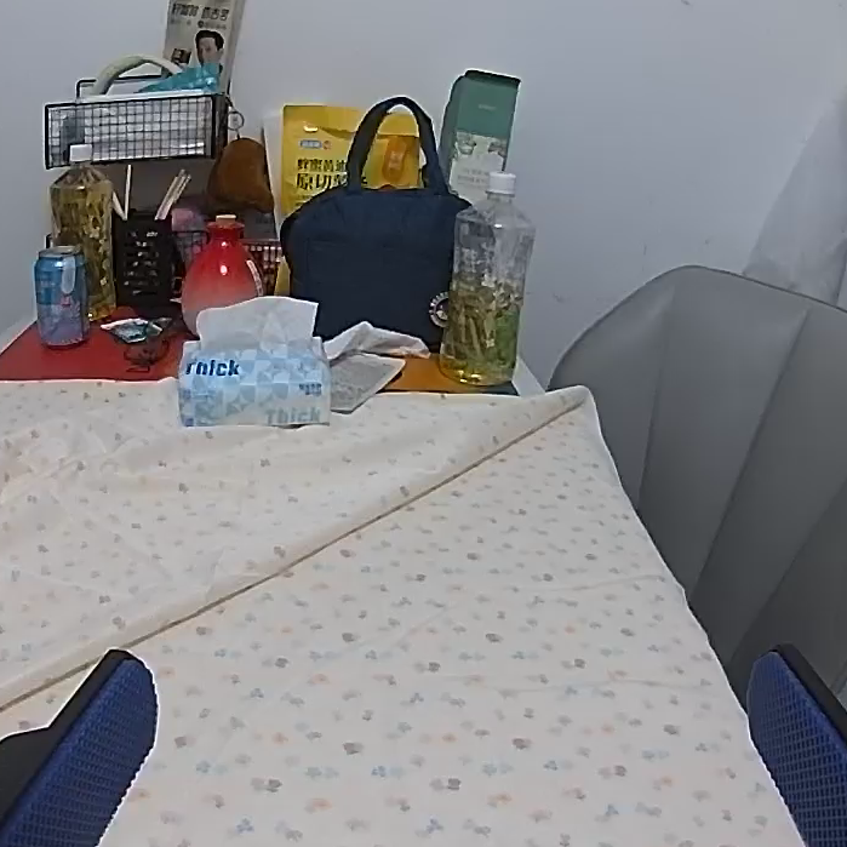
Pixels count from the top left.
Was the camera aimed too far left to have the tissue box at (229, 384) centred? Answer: no
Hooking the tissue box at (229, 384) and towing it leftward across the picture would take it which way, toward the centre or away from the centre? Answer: away from the centre
